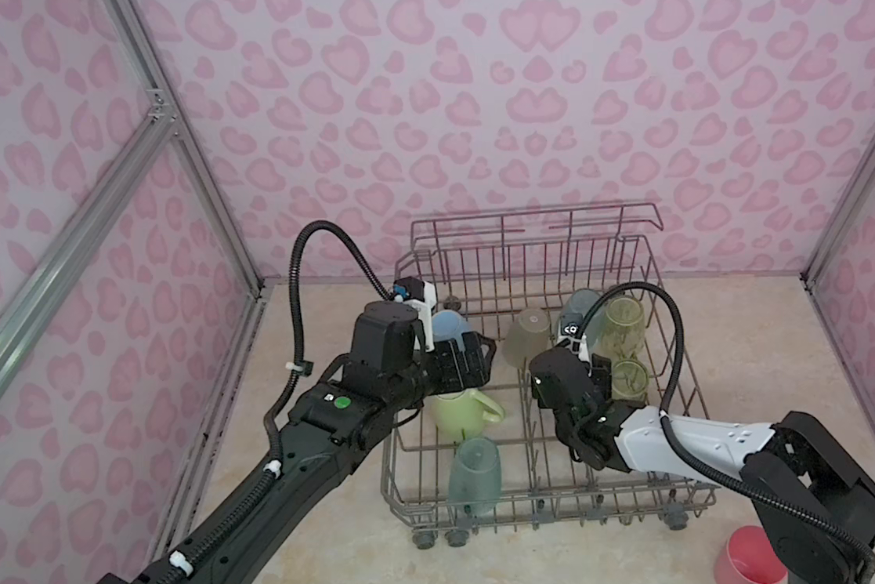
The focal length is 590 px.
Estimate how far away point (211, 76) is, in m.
0.930
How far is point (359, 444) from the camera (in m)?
0.563
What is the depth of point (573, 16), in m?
0.880
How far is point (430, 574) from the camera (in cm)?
85.4
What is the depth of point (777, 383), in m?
1.067
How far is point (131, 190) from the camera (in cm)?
82.4
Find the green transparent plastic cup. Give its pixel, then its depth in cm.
(623, 331), 100.5 cm
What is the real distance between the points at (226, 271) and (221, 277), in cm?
2.3
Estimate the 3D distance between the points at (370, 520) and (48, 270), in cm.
54.1
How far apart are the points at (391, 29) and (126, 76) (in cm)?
39.7
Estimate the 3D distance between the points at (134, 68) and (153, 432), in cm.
55.8
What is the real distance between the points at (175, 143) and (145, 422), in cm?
46.2
